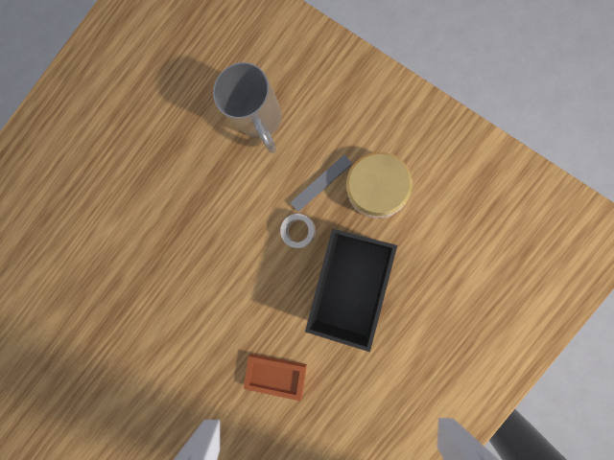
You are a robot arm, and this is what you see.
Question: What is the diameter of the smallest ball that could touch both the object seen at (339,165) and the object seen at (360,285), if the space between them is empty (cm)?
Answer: 6

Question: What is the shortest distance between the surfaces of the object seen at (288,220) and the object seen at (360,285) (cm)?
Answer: 3

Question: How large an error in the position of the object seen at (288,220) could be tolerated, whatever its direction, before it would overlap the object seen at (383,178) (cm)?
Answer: 6

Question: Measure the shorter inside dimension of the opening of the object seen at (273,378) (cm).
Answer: 3

